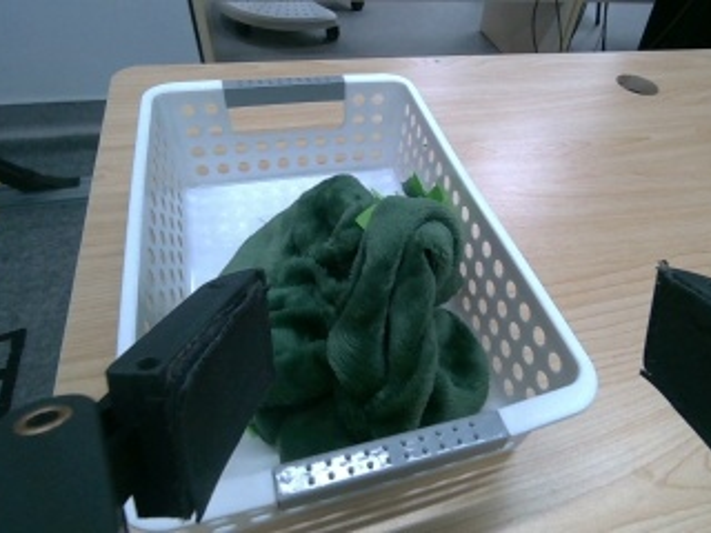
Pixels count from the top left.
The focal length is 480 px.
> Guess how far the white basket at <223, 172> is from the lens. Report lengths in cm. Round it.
roughly 34 centimeters
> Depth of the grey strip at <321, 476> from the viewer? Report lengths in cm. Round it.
roughly 15 centimeters
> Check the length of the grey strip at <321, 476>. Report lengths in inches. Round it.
roughly 3 inches
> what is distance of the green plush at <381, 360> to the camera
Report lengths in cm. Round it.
roughly 19 centimeters
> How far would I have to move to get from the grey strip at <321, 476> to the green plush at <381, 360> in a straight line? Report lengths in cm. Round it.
roughly 5 centimeters
